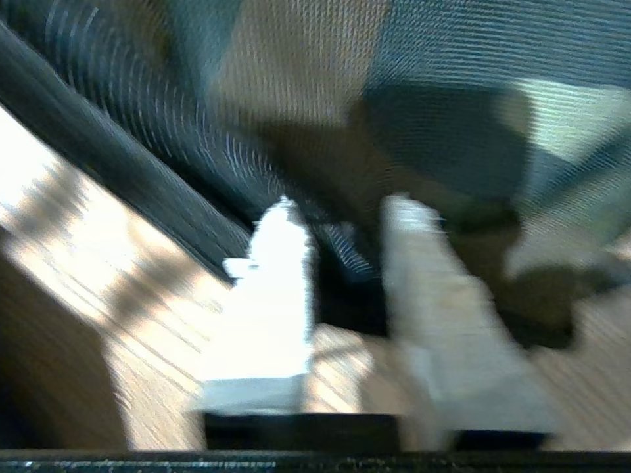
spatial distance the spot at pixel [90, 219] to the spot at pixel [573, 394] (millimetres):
358
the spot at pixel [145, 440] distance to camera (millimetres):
346
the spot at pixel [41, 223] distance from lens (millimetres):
308
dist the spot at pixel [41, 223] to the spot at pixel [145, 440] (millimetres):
193
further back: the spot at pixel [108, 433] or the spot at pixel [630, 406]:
spot at pixel [108, 433]
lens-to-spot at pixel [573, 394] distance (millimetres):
288
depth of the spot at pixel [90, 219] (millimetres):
300
